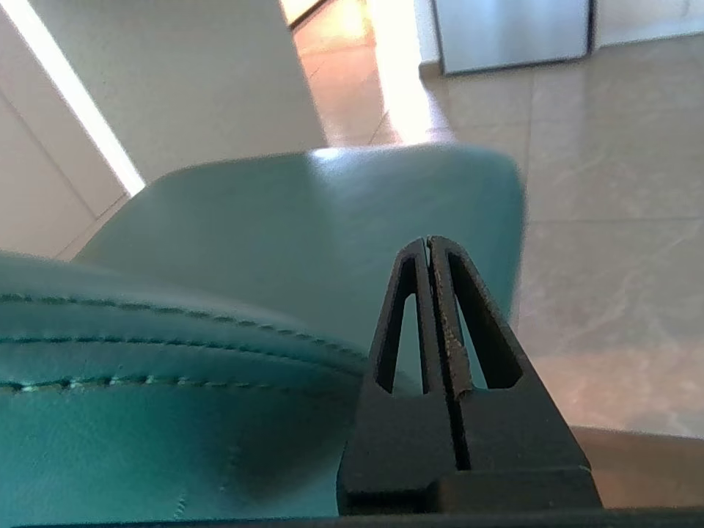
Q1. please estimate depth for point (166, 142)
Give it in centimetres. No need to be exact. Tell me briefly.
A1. 76 centimetres from the camera.

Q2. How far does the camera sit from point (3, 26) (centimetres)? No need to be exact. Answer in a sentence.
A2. The depth is 146 centimetres.

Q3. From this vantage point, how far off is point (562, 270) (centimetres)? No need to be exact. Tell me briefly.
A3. Roughly 109 centimetres from the viewpoint.

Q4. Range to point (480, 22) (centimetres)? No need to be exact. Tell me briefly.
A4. Around 190 centimetres.

